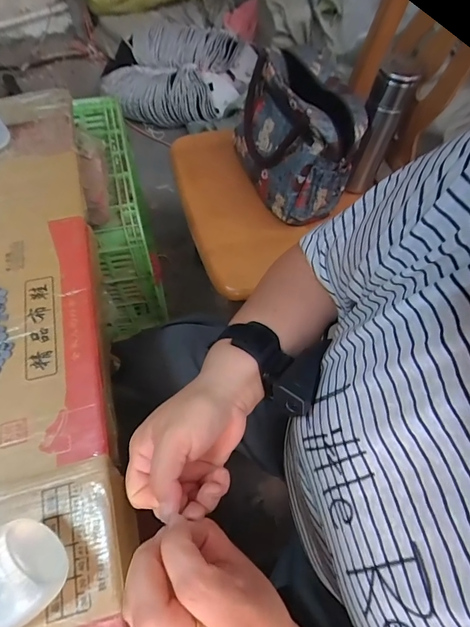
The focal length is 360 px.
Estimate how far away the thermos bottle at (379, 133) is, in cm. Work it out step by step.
Edges: (405, 60), (350, 193)
Physical size ≈ 25.9 cm
Size in pixels = √((405 − 350)² + (193 − 60)²) = 144 px
Depth = focal length × physical size ÷ size in pixels = 360 × 25.9 ÷ 144 = 64.8 cm
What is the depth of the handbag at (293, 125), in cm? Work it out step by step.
Edges: (302, 48), (301, 224)
Physical size ≈ 31.8 cm
Size in pixels = √((302 − 301)² + (224 − 48)²) = 176 px
Depth = focal length × physical size ÷ size in pixels = 360 × 31.8 ÷ 176 = 65.0 cm
